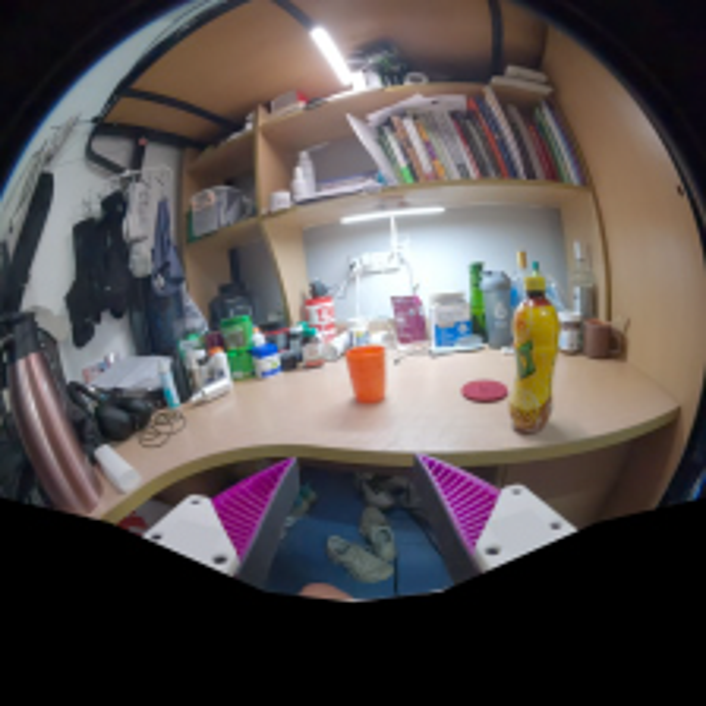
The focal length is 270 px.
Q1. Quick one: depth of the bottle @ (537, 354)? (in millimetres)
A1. Maybe 285 millimetres.

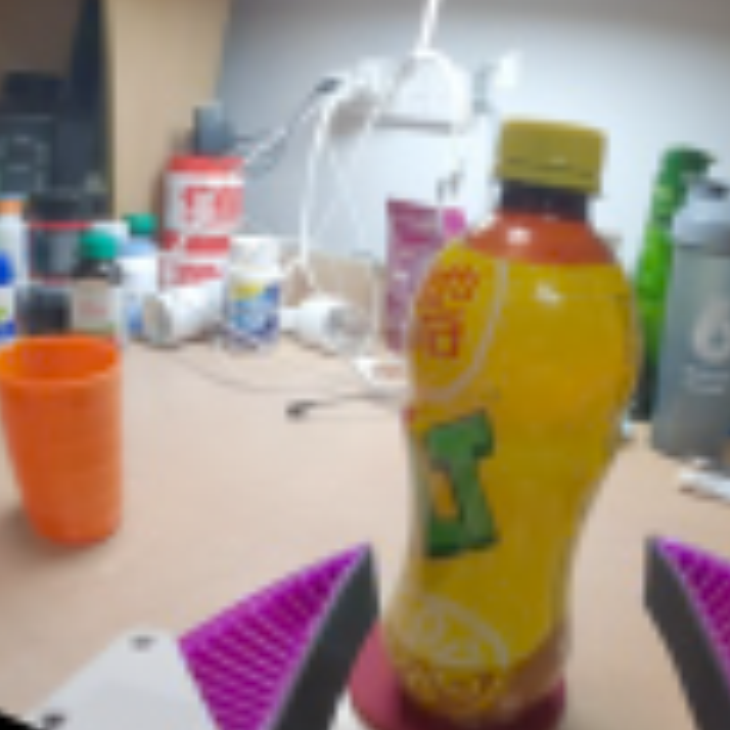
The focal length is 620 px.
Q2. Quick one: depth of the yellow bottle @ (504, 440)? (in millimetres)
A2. Maybe 150 millimetres.

